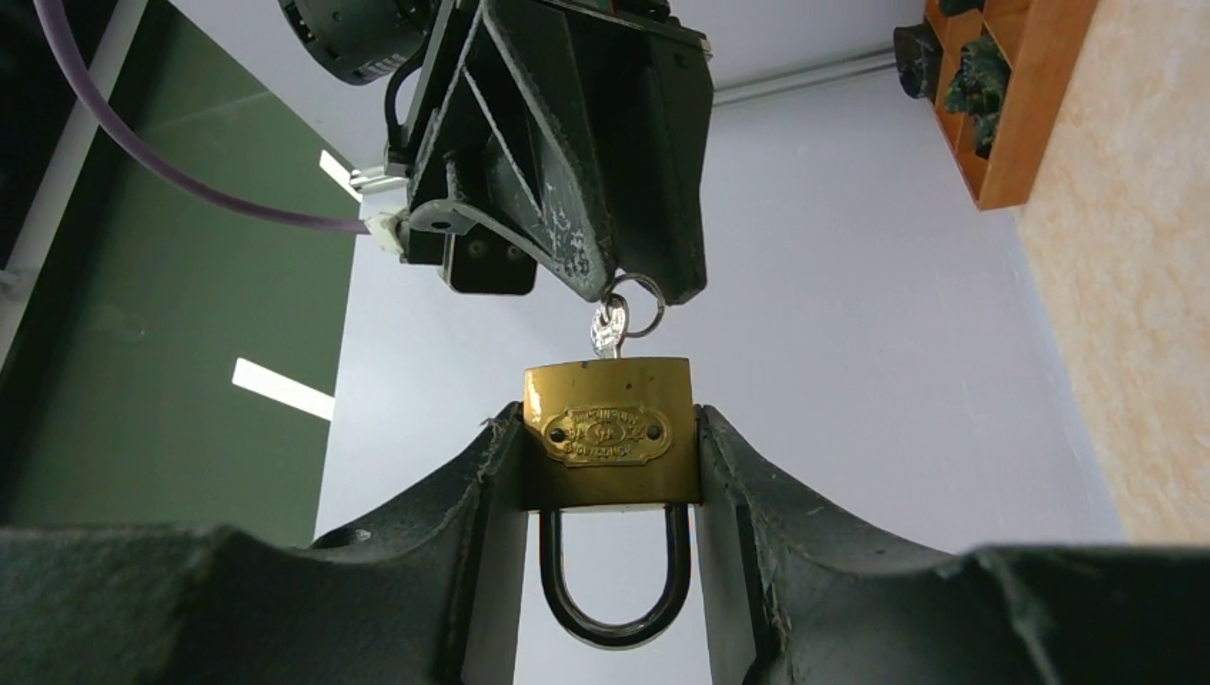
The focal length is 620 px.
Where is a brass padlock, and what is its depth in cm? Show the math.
Position in the image: (611, 424)
Edge pixels: (532, 436), (695, 429)
Span in the image = √((695 - 532)² + (436 - 429)²) = 163 px
Actual span ≈ 3.3 cm
Distance = focal length × actual span / span in the image = 620 × 3.3 / 163 = 12.6 cm
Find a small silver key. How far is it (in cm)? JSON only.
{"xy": [611, 320], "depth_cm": 14.1}
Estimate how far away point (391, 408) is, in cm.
88.6
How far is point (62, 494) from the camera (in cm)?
221.8
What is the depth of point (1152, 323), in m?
0.477
